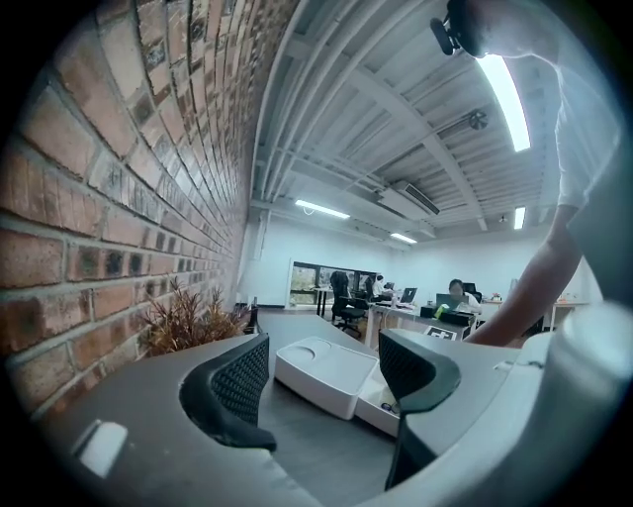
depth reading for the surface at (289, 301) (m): 3.72
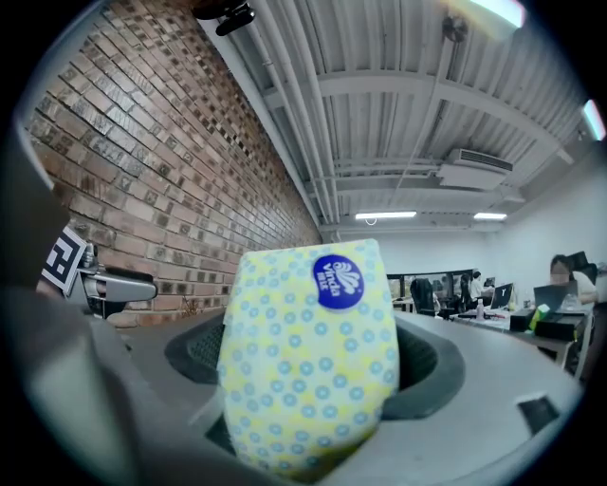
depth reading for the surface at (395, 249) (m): 3.20
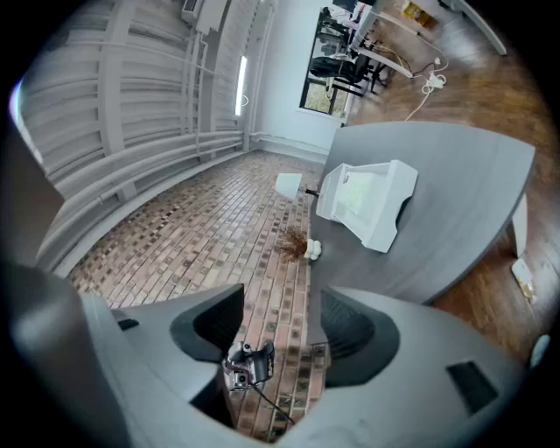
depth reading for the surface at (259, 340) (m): 0.44
